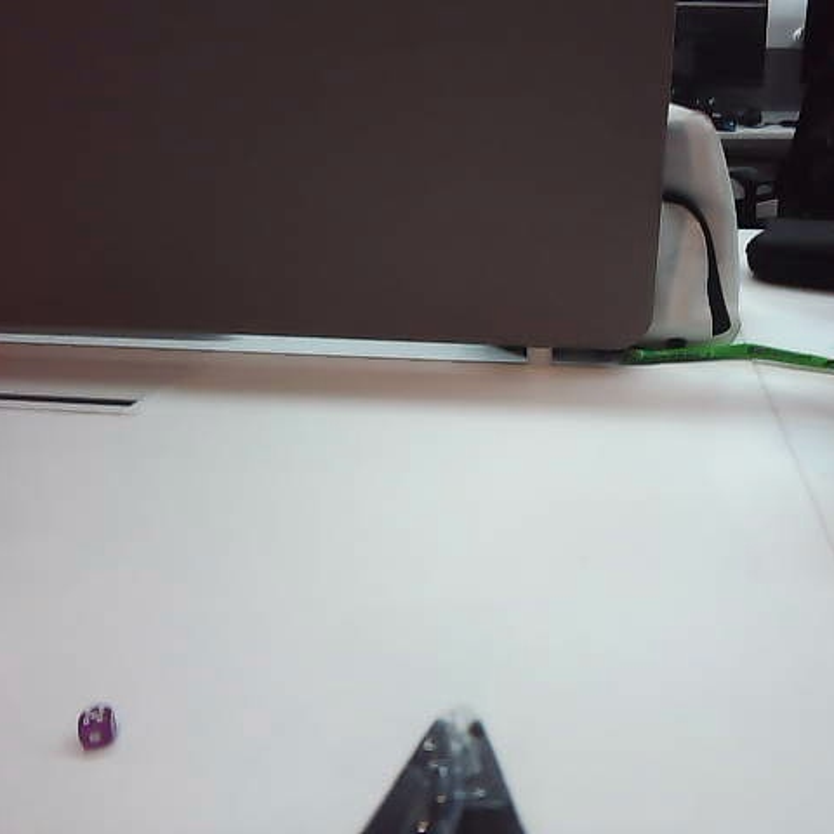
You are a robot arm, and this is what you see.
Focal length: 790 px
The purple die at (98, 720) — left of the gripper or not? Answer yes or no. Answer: Yes
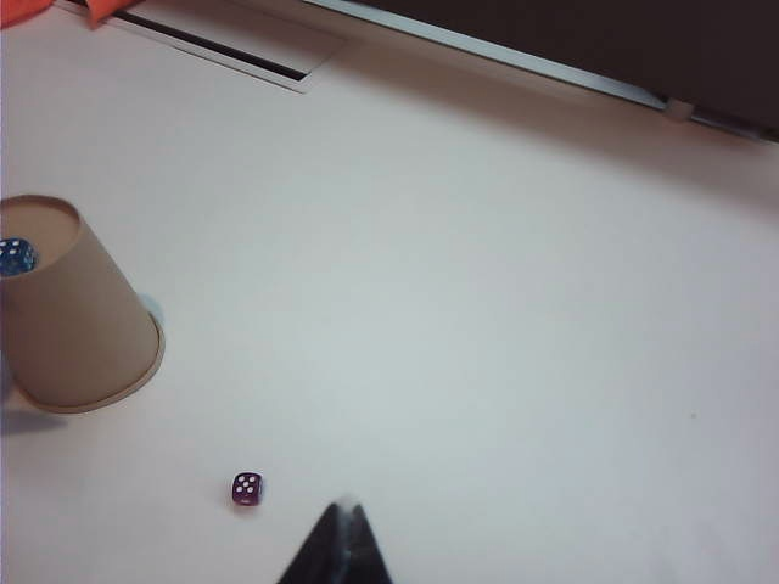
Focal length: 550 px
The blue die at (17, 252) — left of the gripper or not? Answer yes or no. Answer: Yes
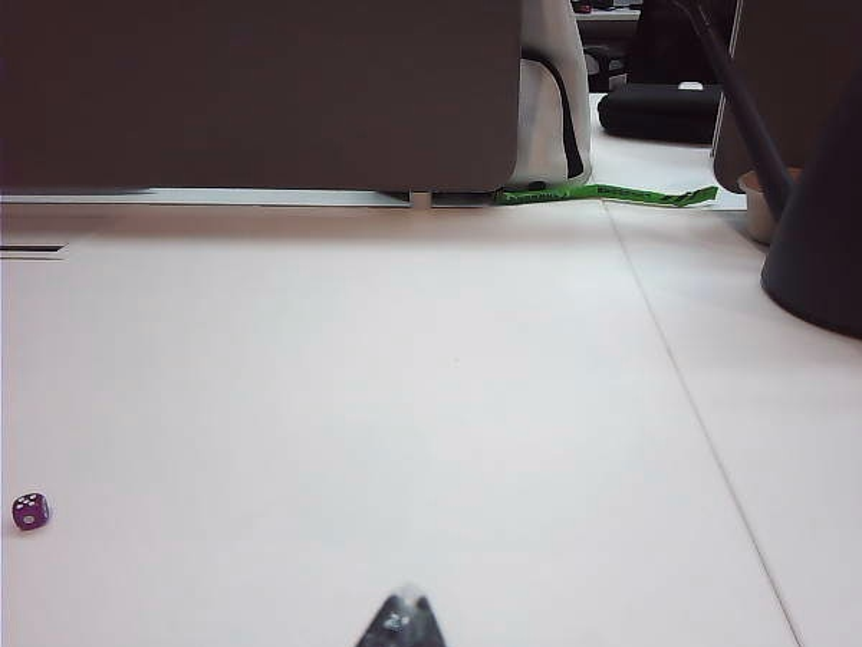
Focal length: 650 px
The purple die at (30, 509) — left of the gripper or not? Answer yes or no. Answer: Yes
